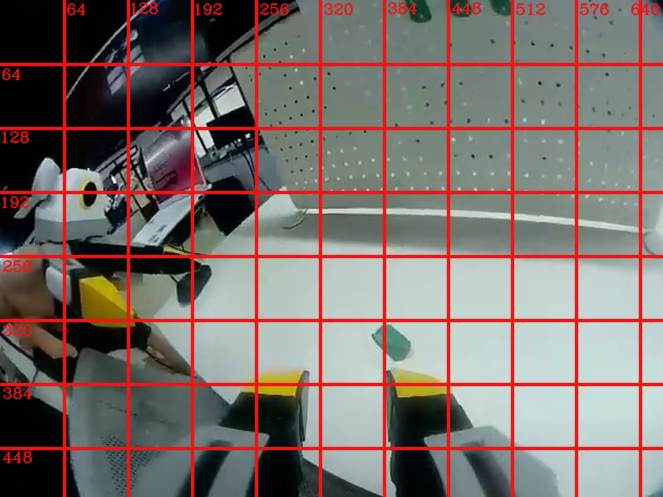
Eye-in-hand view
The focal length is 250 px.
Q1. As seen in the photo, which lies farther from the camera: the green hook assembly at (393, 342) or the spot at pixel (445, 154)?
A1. the spot at pixel (445, 154)

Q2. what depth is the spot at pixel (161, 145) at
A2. ~66.4 cm

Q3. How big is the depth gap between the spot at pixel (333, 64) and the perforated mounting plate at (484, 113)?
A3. ~5.3 cm

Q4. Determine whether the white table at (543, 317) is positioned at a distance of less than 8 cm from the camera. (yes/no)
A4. no

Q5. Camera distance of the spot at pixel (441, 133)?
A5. ~29.5 cm

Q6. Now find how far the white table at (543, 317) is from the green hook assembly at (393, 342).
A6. ~16.5 cm

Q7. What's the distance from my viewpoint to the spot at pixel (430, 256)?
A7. ~32.3 cm

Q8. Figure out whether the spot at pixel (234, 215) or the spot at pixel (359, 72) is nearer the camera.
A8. the spot at pixel (359, 72)

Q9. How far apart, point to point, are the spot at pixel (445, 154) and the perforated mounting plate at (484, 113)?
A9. ~8.6 cm

